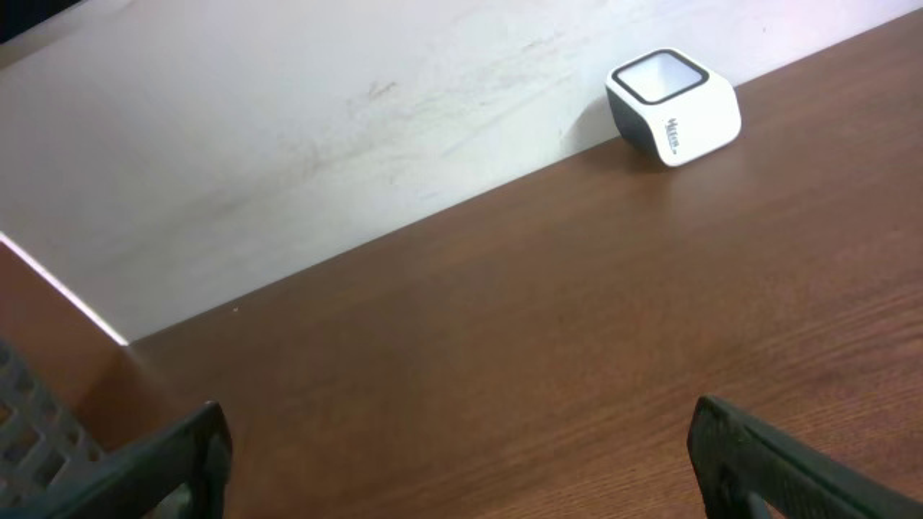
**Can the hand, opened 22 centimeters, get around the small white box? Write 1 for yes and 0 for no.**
1

